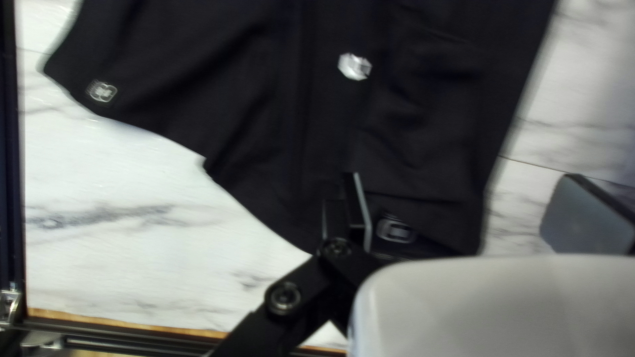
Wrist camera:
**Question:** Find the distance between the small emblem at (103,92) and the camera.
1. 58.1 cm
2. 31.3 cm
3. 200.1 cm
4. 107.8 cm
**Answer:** 2

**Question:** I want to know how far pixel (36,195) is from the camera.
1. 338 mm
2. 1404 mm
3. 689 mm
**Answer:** 1

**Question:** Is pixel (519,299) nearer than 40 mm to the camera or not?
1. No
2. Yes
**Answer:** 1

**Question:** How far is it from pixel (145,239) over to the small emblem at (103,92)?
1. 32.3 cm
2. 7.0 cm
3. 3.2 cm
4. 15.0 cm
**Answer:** 4

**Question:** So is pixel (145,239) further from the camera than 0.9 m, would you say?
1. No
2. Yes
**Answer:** 1

